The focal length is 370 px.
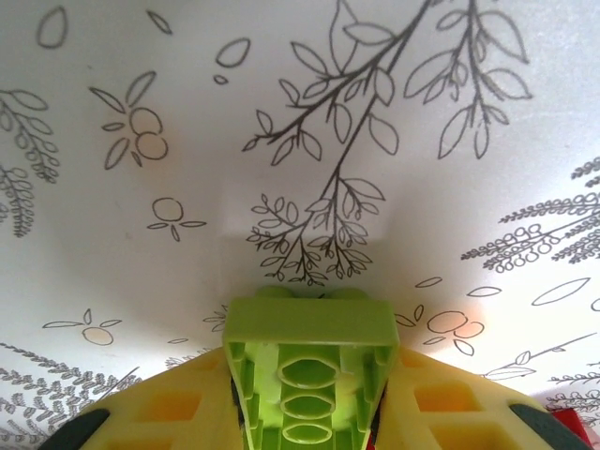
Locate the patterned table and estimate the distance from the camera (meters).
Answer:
(300, 112), 0.053 meters

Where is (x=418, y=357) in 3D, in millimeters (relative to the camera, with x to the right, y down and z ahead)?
(26, 30, 81)

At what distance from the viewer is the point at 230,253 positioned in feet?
0.237

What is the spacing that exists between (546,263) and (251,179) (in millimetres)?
57

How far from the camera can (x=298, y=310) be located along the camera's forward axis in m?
0.068

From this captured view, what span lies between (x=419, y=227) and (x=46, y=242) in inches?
2.88

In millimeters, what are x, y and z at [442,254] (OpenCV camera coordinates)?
(27, 6, 69)

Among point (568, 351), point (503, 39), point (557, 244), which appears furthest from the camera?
point (568, 351)

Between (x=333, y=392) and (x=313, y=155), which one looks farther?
(x=333, y=392)

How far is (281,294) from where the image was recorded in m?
0.076

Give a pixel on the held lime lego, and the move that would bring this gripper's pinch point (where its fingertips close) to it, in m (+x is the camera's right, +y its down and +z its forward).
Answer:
[309,328], offset (0.000, -0.017, -0.028)

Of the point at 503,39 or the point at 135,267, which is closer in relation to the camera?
the point at 503,39

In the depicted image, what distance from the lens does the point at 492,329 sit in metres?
0.083

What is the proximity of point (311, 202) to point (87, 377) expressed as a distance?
3.82 inches

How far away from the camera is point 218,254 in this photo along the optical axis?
0.238 ft

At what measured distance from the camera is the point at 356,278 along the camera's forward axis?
75 millimetres

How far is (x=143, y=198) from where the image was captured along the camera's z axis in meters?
0.064

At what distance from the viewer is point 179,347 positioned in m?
0.096

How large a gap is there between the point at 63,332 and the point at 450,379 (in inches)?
3.73
